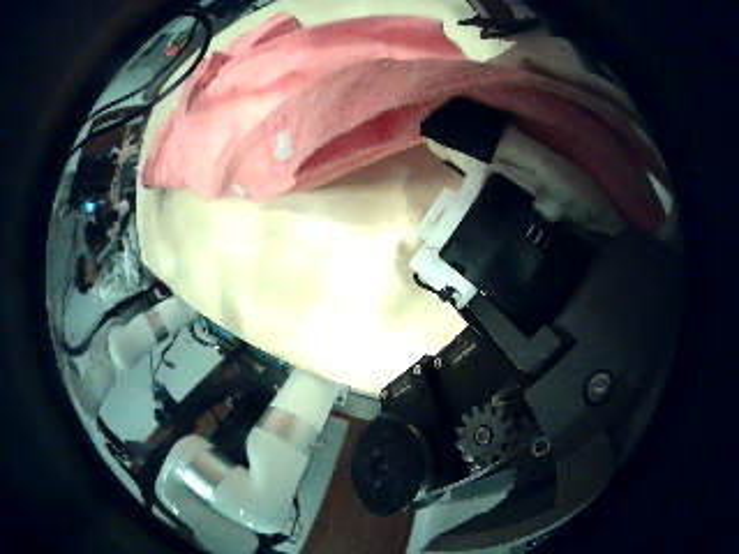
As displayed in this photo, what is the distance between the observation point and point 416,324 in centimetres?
19.3

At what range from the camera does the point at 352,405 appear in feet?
4.414

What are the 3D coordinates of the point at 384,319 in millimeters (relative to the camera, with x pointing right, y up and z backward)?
(25, -56, -200)

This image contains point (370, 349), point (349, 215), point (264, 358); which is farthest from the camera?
point (264, 358)

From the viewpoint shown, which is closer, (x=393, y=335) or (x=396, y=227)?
(x=396, y=227)

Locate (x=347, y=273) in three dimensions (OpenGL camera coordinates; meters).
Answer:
(-0.017, -0.001, -0.190)

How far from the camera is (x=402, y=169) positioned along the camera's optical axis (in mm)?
143

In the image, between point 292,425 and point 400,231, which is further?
point 292,425

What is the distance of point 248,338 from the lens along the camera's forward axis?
0.922 ft

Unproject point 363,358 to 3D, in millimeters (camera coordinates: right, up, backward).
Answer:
(0, -122, -230)

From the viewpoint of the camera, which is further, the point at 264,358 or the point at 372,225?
the point at 264,358

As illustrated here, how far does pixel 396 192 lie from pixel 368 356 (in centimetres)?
20.6

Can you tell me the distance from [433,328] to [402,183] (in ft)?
0.528

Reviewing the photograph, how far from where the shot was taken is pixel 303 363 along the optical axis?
264mm

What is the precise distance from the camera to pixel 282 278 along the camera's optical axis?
0.212 m

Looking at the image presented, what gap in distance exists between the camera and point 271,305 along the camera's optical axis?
0.234 m

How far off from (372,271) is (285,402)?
245 millimetres

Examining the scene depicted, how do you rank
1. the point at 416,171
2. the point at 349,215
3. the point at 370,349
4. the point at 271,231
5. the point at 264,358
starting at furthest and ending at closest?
1. the point at 264,358
2. the point at 370,349
3. the point at 271,231
4. the point at 349,215
5. the point at 416,171

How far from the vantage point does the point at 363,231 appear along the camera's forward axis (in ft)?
0.560

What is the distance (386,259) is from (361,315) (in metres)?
0.075

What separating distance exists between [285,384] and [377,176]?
344 mm

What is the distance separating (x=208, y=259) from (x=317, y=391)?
0.964ft

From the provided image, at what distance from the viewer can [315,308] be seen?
0.216 meters
